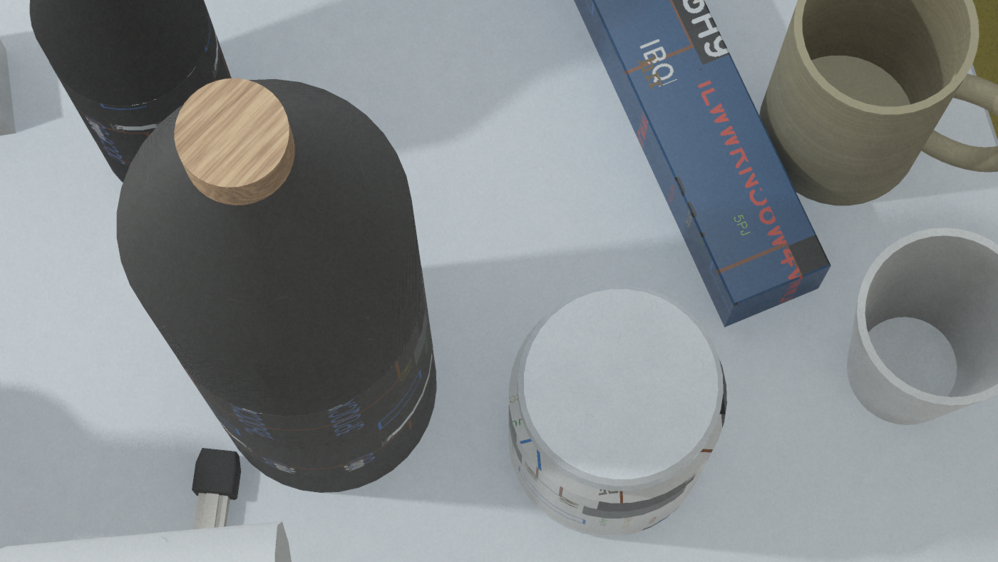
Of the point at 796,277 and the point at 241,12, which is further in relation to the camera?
the point at 241,12

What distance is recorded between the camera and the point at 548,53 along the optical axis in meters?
0.891

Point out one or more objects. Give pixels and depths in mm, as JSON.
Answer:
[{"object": "bottle", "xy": [286, 277], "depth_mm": 595}, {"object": "jar", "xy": [614, 409], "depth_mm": 741}]

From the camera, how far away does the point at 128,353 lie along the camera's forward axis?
0.858m

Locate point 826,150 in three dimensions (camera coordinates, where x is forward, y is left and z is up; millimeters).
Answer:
(817, -126, 50)

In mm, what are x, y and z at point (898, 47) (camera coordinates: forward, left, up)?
(857, -161, 94)

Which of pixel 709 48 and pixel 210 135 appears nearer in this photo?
pixel 210 135

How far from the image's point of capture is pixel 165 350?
85.9 centimetres

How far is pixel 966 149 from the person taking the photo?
846mm

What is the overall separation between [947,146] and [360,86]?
0.242 m

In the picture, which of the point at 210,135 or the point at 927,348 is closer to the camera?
the point at 210,135

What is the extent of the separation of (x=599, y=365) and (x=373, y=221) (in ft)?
0.520

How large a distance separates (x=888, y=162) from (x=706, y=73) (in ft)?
0.268

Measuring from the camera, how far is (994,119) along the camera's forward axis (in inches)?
65.74

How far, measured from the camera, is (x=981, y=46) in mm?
1686

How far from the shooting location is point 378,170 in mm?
618

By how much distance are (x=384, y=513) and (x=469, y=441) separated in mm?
44

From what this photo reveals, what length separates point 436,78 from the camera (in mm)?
889
